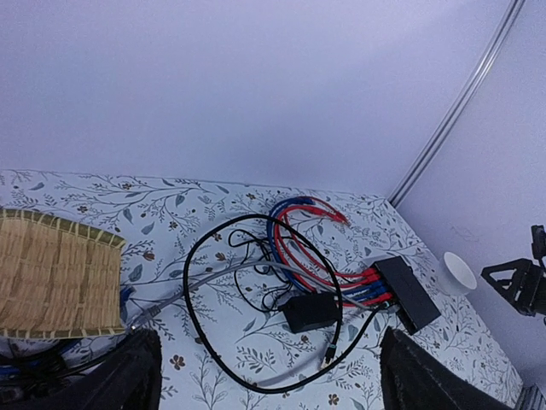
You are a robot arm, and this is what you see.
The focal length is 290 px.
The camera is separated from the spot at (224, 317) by 34.4 centimeters.
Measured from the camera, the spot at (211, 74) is 41.0 centimeters away.
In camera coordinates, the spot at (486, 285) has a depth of 60.6 centimeters.
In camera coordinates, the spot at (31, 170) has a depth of 36.6 centimeters.
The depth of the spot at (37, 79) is 29.1 centimeters.
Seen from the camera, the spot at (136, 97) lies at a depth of 38.4 centimeters.
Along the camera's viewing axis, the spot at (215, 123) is 47.3 centimeters out.
